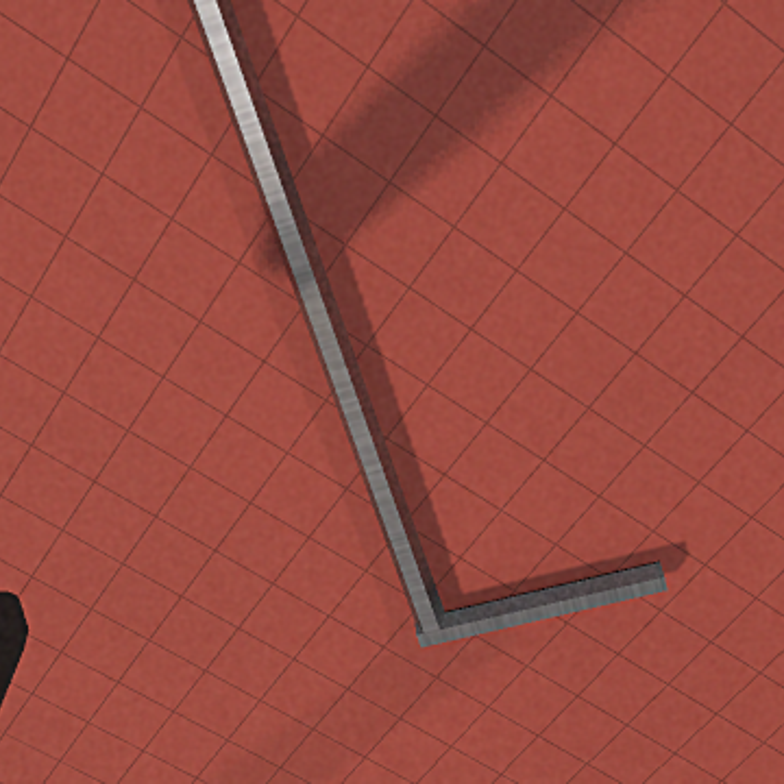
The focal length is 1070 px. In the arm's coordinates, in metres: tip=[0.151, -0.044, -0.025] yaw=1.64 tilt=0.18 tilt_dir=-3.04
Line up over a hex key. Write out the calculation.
Hex key: at (349, 377)
Going straight down, the gripper lands at: (432, 458)
Offset right in the picture ≈ -0.008 m
Offset up in the picture ≈ 0.012 m
Picture right, in the arm's axes = (cos(yaw), sin(yaw)) = (cos(1.64), sin(1.64)) = (-0.069, 0.998)
Picture up, in the arm's axes = (-sin(yaw), cos(yaw)) = (-0.998, -0.069)
Move = offset right × picture right + offset up × picture up = -0.008 × (-0.069, 0.998) + 0.012 × (-0.998, -0.069) = (-0.011, -0.009) m
Target = tip + move = (0.151, -0.044) + (-0.011, -0.009) = (0.140, -0.053) m
Length of the move = √((-0.011)² + (-0.009)²) = 0.014 m
Lined up already (within 0.02 m)? 0.014 < 0.02, so yes
